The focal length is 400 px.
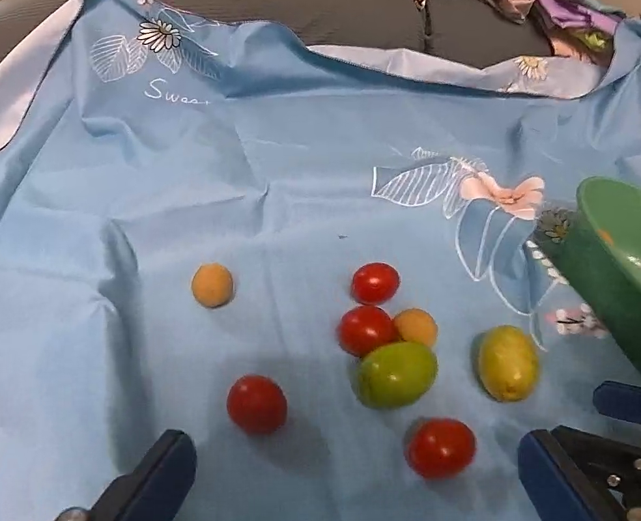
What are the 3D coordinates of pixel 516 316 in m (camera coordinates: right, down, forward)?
(0.132, 0.035, 0.245)

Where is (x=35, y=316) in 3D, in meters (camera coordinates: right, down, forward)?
(-0.167, 0.025, 0.187)

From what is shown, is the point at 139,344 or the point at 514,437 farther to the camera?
the point at 139,344

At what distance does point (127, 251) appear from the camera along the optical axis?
0.775 feet

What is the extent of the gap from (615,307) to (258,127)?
360mm

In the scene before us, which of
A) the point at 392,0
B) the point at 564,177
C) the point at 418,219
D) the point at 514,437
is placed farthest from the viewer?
the point at 392,0

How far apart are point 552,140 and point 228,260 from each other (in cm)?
49.8

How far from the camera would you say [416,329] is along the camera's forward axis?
0.208 m

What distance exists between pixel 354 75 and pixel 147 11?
0.296 meters

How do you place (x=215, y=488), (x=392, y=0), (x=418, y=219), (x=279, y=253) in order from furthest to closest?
1. (x=392, y=0)
2. (x=418, y=219)
3. (x=279, y=253)
4. (x=215, y=488)

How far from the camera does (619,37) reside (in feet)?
1.657

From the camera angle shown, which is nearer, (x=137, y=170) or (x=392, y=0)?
(x=137, y=170)

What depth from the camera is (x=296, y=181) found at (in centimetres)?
28.5

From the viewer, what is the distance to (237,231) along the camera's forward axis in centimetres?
26.8

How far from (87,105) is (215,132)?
177mm

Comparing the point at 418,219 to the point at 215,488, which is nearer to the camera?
the point at 215,488

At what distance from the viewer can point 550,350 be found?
0.697ft

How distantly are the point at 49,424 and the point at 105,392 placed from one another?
0.050 metres

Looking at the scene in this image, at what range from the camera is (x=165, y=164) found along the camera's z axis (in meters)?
0.288

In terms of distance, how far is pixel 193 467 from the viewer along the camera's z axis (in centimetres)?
9.8

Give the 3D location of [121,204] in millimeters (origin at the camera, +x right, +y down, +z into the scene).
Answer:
(-144, -45, 263)

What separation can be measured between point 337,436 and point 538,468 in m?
0.115

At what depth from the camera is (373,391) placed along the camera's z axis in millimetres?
179
